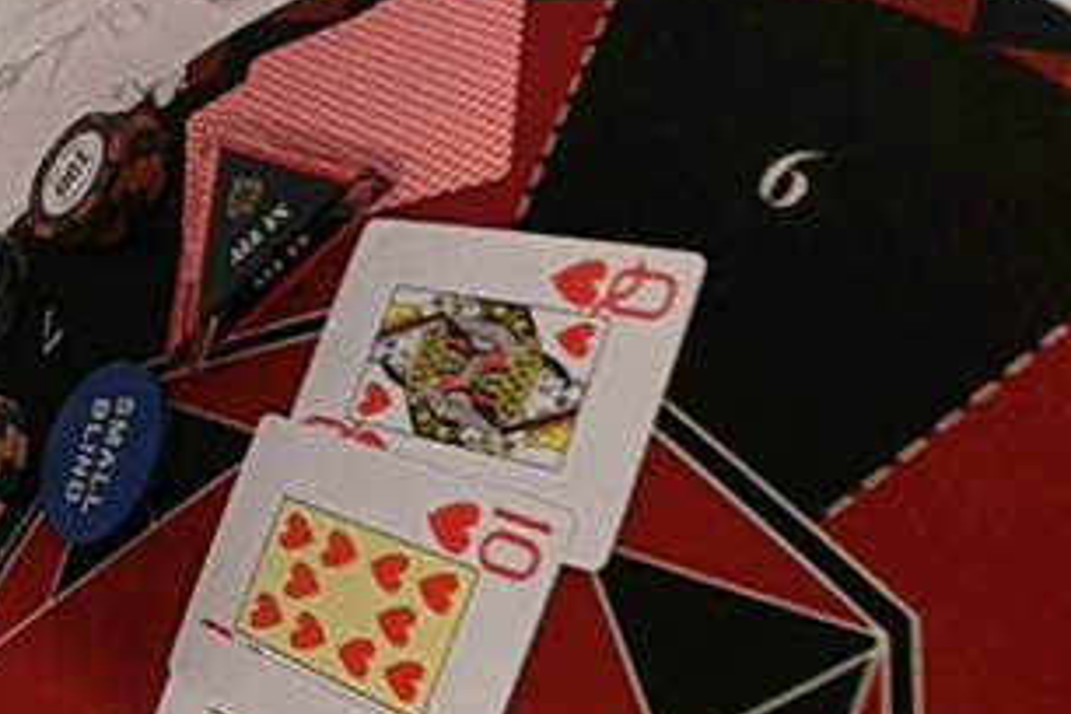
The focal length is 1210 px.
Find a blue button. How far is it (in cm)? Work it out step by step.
Location: (110, 435)
Opposite edges: (78, 544), (129, 365)
Span in the image = sqrt((129 - 78)^2 + (544 - 365)^2) = 186 px
Physical span ≈ 4.7 cm
Distance = focal length * physical span / span in the image = 1210 * 4.7 / 186 = 30.6 cm
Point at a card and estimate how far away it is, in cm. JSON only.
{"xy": [505, 358], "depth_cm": 24.0}
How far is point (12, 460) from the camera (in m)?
0.310
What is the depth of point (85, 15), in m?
0.380
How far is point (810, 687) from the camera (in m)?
0.192
